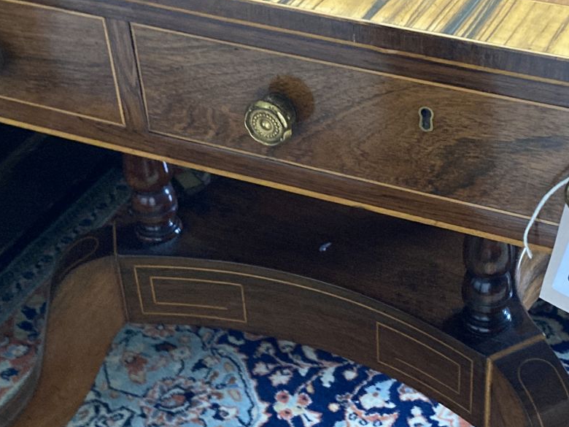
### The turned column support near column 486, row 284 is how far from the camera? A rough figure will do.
118 cm.

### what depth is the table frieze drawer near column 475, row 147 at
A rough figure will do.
Depth: 94 cm.

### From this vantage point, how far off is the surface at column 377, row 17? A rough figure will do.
90 cm, roughly.

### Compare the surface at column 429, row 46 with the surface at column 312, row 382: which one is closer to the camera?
Should be the surface at column 429, row 46.

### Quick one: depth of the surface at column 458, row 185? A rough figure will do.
About 95 cm from the camera.

